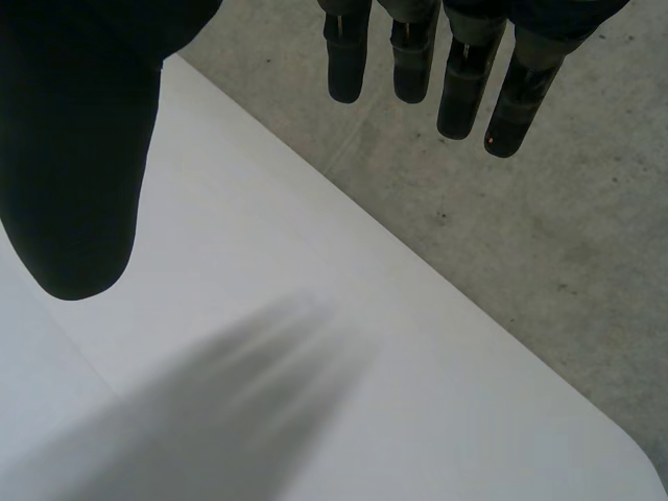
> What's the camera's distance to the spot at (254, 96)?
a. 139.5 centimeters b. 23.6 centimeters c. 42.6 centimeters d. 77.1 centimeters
d. 77.1 centimeters
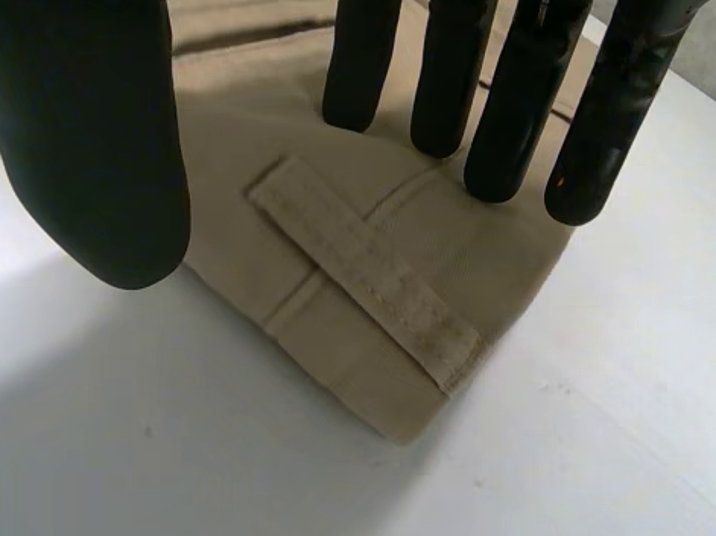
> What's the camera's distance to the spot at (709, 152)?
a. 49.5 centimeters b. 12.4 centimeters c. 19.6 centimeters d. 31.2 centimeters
a. 49.5 centimeters
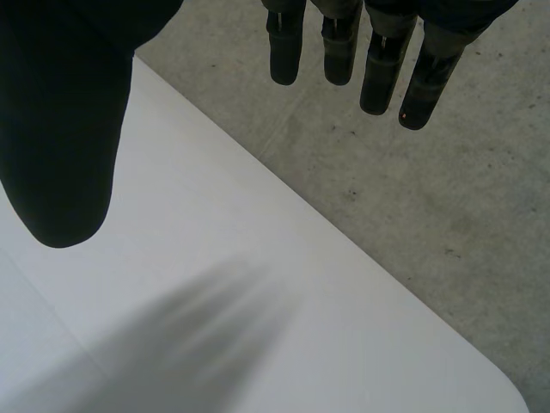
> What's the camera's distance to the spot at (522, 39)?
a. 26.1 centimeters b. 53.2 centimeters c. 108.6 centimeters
b. 53.2 centimeters
